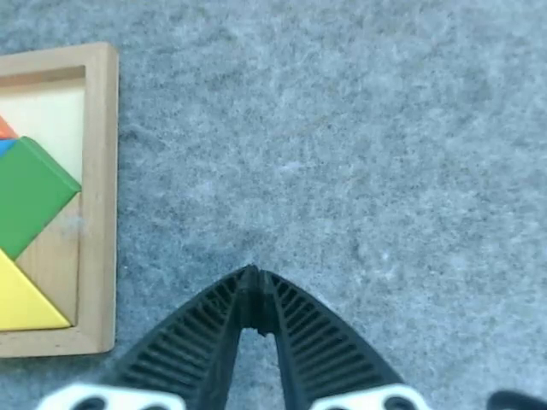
| 3D distance between the tray seen at x=98, y=196 and pixel x=486, y=386 | 15.0 centimetres |
| the tray seen at x=98, y=196 depth value | 14.4 centimetres |
| distant one of pixel x=403, y=286, pixel x=271, y=25 | Pixel x=271, y=25 |
| pixel x=440, y=127 distance from viewpoint | 14.3 centimetres |
| 3D distance between pixel x=403, y=286 and pixel x=162, y=207 | 9.4 centimetres |
| 3D distance between pixel x=448, y=154 and pixel x=440, y=127 | 1.0 centimetres |
| distance from pixel x=271, y=25 to pixel x=274, y=265 | 9.8 centimetres |
